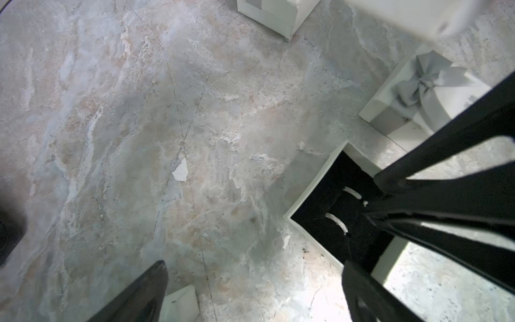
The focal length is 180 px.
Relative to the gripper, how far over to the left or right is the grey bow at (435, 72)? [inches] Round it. 6in right
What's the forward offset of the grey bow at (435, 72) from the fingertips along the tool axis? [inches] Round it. 4in
